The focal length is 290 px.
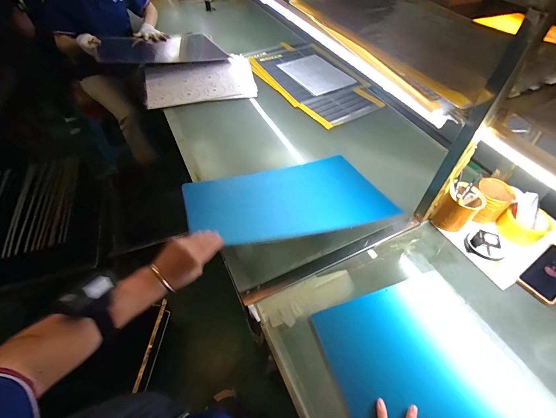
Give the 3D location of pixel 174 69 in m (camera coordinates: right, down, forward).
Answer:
(-0.458, -0.622, 1.303)

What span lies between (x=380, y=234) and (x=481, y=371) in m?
0.339

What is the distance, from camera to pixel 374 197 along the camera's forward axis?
32.13 inches

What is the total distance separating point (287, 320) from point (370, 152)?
2.765 feet

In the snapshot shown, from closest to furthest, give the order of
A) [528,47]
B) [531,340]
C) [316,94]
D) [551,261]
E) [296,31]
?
[528,47] → [531,340] → [551,261] → [316,94] → [296,31]

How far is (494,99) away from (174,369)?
142.7 cm

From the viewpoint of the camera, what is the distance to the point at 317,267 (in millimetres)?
683

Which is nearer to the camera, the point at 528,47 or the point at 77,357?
the point at 77,357

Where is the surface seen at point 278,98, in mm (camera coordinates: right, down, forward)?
(3, -448, 1175)

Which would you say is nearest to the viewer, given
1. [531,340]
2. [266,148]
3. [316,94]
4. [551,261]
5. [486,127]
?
[486,127]

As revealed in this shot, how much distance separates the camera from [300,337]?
59.1 cm

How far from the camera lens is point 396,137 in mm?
1143

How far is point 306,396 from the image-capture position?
0.529 meters

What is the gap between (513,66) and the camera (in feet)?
1.478

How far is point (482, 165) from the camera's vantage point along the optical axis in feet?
2.723

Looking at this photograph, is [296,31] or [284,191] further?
[296,31]

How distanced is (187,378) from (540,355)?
1.233m

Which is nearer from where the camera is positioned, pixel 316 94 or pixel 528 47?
pixel 528 47

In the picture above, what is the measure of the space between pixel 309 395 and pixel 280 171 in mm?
534

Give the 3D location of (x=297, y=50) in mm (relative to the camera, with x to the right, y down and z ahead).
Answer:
(101, -823, 1500)

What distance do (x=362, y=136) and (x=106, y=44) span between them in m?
1.459

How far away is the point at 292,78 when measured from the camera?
1.279 meters

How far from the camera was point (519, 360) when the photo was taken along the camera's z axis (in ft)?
1.811
